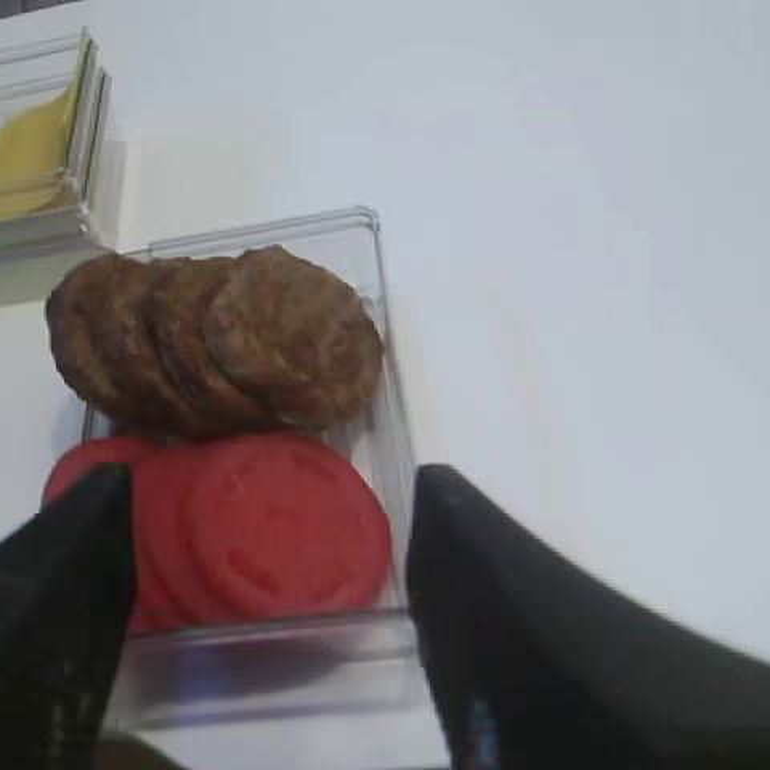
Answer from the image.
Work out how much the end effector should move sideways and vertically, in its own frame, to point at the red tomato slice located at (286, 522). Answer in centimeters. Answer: right 0.6; down 10.2
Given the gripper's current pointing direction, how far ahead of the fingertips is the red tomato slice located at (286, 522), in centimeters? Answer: 15.4
